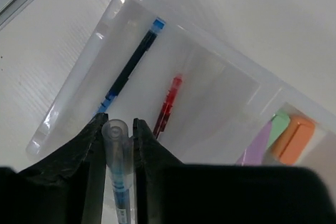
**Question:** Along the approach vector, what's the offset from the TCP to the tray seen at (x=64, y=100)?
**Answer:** About 34 millimetres along the axis.

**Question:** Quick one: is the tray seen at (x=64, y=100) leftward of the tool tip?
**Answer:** Yes

